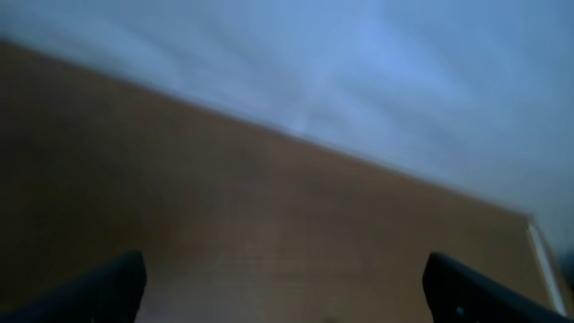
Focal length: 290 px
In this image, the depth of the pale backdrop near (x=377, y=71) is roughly 0.505 metres.
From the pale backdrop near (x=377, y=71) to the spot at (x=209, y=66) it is 0.297 metres.
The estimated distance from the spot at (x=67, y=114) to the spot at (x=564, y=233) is 1.272 metres.
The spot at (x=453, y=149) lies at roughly 0.651 metres from the camera.
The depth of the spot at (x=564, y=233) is 0.852 metres.
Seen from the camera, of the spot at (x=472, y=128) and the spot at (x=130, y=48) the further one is the spot at (x=472, y=128).
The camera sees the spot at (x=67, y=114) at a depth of 0.456 metres.
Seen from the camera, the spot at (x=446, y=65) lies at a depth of 0.486 metres.
